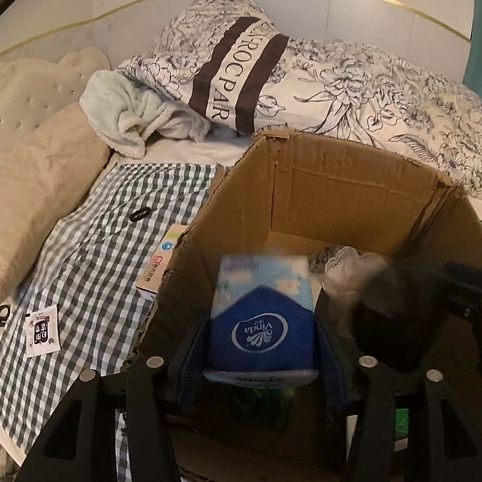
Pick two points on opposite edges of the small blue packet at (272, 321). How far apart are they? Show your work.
True size ≈ 4.9 cm
Edges: (210, 321), (314, 321)
Apparent size = 314 - 210 = 104 px
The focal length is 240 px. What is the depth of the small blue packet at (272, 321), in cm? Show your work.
Depth = focal length · true size / apparent size = 240 · 4.9 / 104 = 11.3 cm
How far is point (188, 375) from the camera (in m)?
0.075
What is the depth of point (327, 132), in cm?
38.0
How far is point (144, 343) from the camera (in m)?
0.093
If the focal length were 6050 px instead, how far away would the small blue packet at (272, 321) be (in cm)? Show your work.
Depth = focal length · true size / apparent size = 6050 · 4.9 / 104 = 285.0 cm
